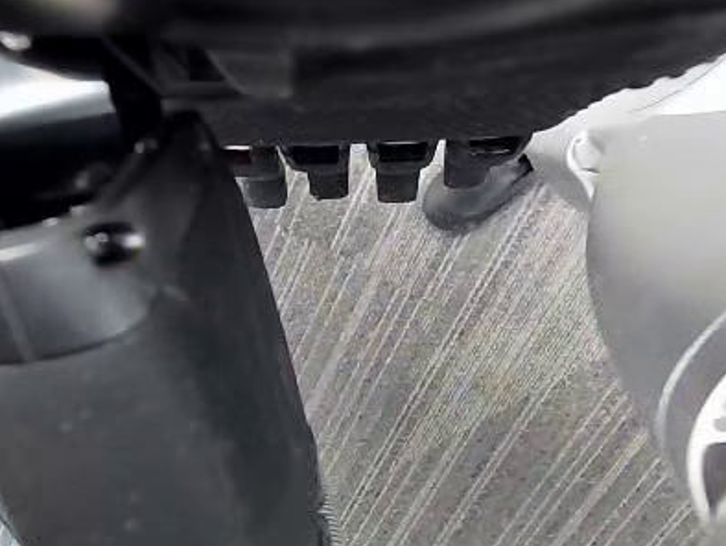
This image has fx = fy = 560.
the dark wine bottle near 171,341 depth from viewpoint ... Can't see any dark wine bottle.
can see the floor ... Yes.
